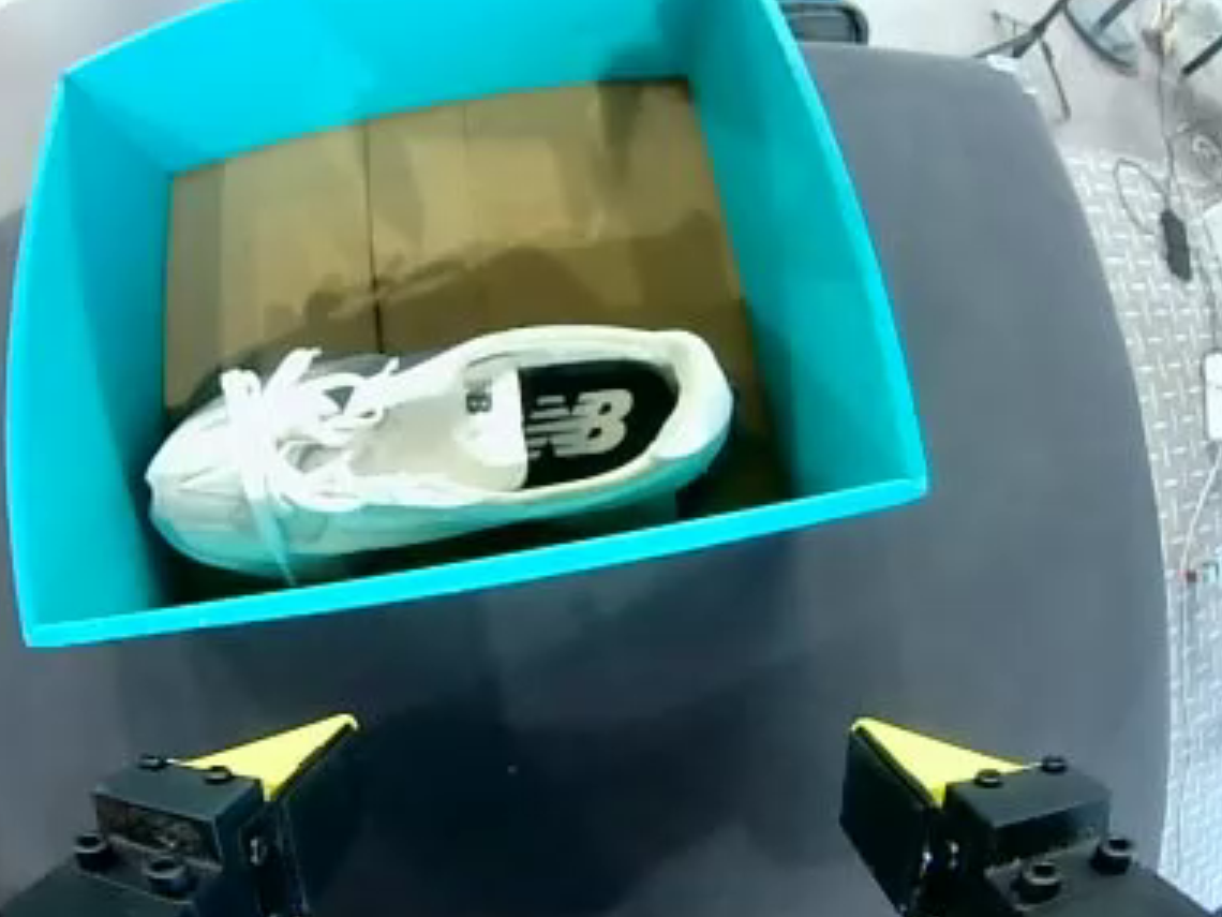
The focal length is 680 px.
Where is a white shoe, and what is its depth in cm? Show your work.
Pixel: (445, 435)
Endpoints: (421, 356), (459, 539)
Apparent span = √((459 - 421)² + (539 - 356)²) = 187 px
Physical span ≈ 7.5 cm
Depth = focal length · physical span / apparent span = 680 · 7.5 / 187 = 27.3 cm
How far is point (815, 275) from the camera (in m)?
0.284
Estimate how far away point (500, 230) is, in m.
0.370
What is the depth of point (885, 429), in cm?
24.7
